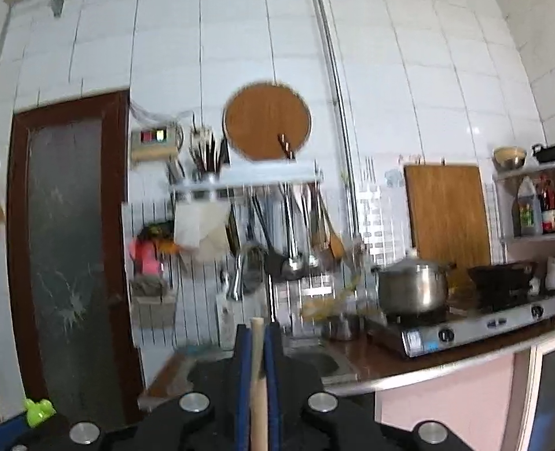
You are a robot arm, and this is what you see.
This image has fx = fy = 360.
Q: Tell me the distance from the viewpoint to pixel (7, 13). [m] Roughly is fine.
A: 1.40 m
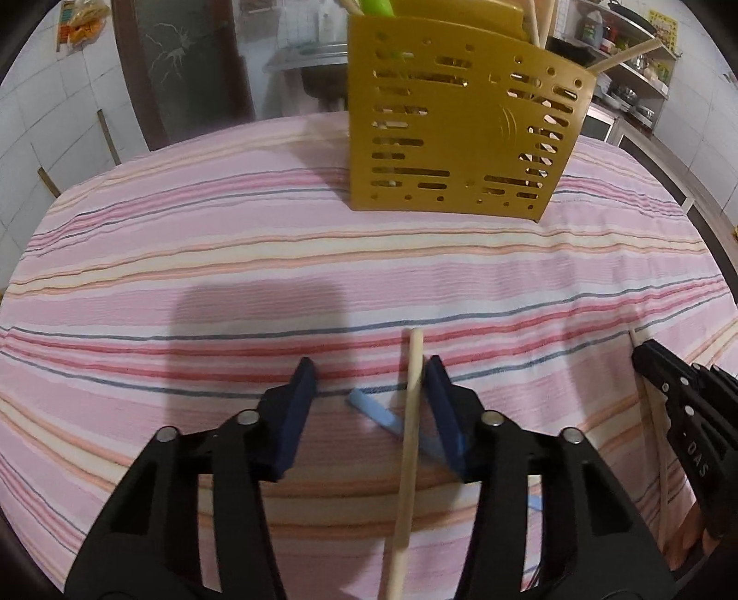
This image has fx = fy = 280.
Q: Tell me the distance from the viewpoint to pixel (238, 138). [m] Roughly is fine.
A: 0.25 m
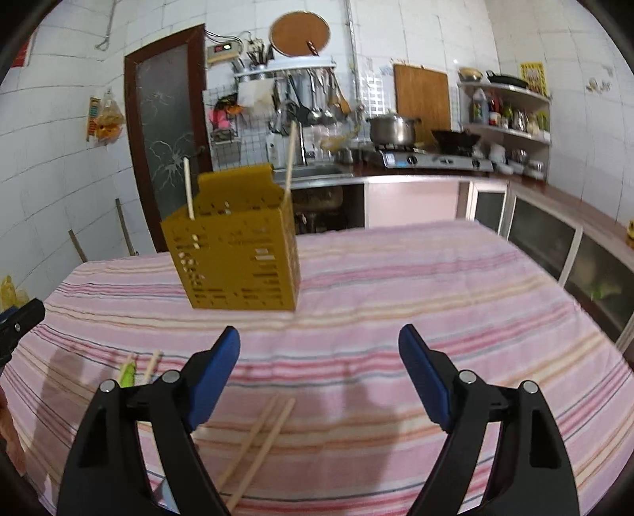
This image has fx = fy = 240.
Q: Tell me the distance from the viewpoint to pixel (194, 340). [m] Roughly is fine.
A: 0.25 m
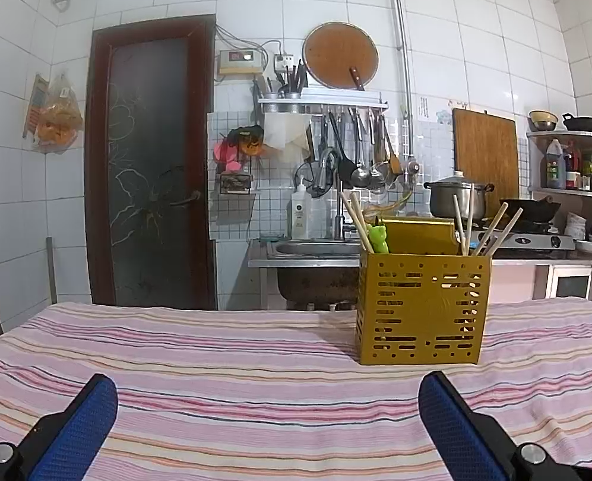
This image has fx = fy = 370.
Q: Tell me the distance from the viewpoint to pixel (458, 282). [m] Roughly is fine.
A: 0.39 m
